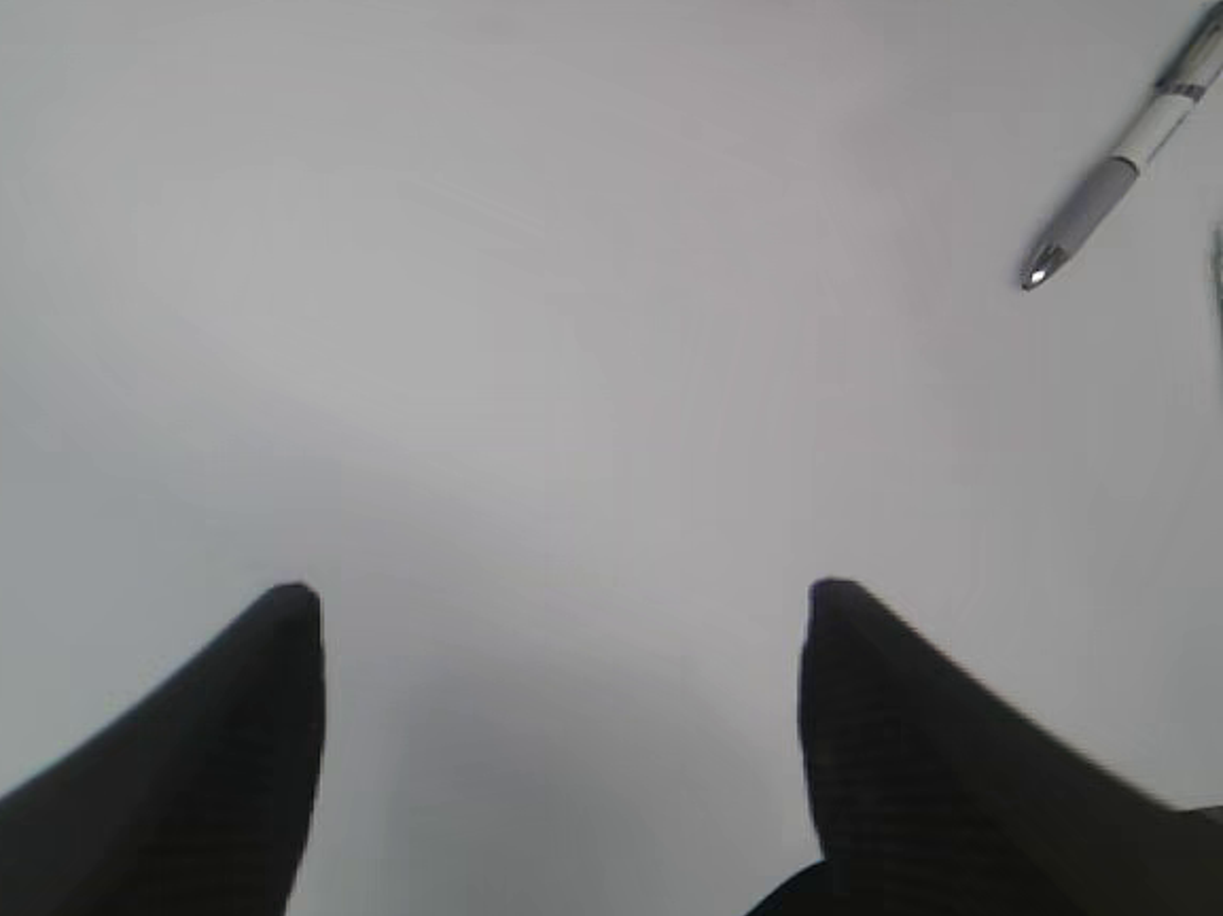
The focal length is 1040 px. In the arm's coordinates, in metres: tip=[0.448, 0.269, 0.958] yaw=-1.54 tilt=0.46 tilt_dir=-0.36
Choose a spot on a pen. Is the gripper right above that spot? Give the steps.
Pen: at (1192, 73)
Going straight down, the gripper lands at: (434, 526)
Offset right in the image ≈ 0.245 m
Offset up in the image ≈ 0.149 m
Image right, in the arm's axes = (cos(yaw), sin(yaw)) = (cos(-1.54), sin(-1.54)) = (0.031, -1.000)
Image up, in the arm's axes = (-sin(yaw), cos(yaw)) = (1.000, 0.031)
Move = offset right × image right + offset up × image up = 0.245 × (0.031, -1.000) + 0.149 × (1.000, 0.031) = (0.157, -0.240) m
Goal = tip + move = (0.448, 0.269) + (0.157, -0.240) = (0.605, 0.029) m
Distance to move = √(0.157² + (-0.240)²) = 0.287 m
Lined up (within 0.02 m)? 0.287 ≥ 0.02, so no
